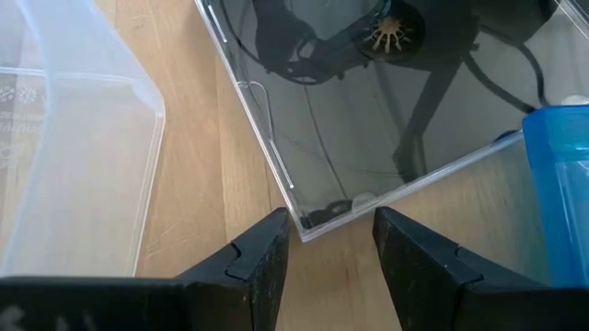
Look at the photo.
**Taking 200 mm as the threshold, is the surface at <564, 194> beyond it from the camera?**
No

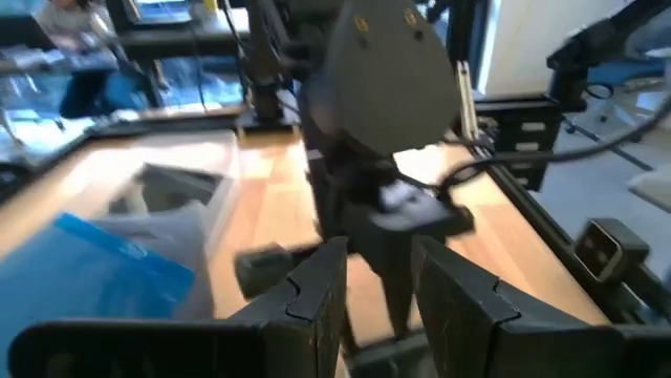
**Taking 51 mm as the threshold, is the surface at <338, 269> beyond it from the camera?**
Yes

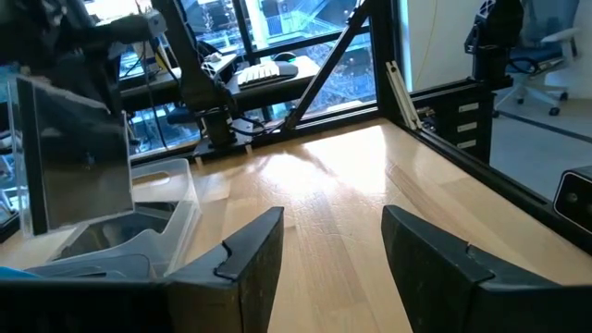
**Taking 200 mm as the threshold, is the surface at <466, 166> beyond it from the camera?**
Yes

